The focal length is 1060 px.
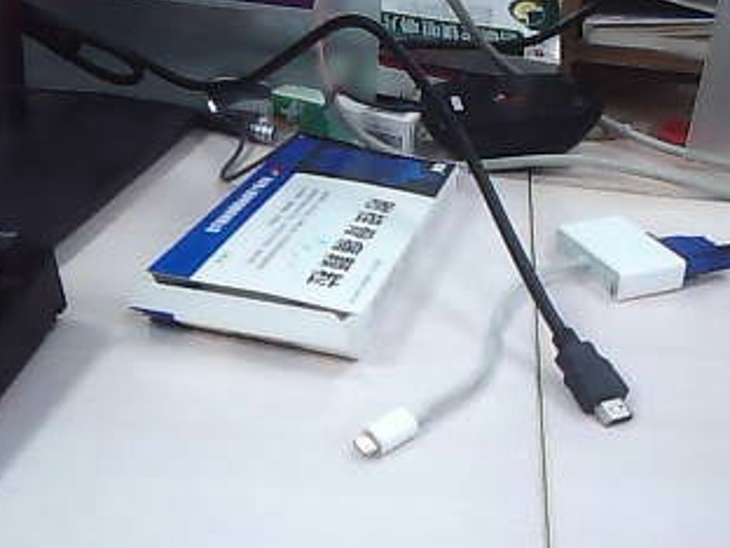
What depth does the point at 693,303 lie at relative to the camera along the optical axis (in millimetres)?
509

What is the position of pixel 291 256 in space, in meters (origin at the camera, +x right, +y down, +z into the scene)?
(-0.033, -0.008, 0.481)

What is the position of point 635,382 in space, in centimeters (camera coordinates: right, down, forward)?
(11.4, 4.6, 44.2)

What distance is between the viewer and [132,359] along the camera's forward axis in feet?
1.44

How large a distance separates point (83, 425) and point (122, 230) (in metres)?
0.17

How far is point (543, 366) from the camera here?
1.475 ft

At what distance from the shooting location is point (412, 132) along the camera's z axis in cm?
64.3

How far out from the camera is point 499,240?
0.56 metres

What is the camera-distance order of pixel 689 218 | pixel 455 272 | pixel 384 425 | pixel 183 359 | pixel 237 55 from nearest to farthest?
1. pixel 384 425
2. pixel 183 359
3. pixel 455 272
4. pixel 689 218
5. pixel 237 55

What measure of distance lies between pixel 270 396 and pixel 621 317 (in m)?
0.18

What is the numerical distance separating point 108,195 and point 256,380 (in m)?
0.18

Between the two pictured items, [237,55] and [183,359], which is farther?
[237,55]

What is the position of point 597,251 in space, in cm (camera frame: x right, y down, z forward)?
(11.5, -1.1, 52.4)

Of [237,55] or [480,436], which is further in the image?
[237,55]

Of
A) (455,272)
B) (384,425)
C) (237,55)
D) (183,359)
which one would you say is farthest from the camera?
(237,55)

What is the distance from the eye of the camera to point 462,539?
34.8 cm

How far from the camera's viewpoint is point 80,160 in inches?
23.34

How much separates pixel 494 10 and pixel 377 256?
0.30 m

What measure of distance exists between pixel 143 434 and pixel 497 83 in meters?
0.38

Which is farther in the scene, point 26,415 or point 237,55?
point 237,55

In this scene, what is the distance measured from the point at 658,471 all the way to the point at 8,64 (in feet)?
1.42

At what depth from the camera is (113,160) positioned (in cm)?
59.6

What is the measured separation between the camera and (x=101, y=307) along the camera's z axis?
47.6 centimetres
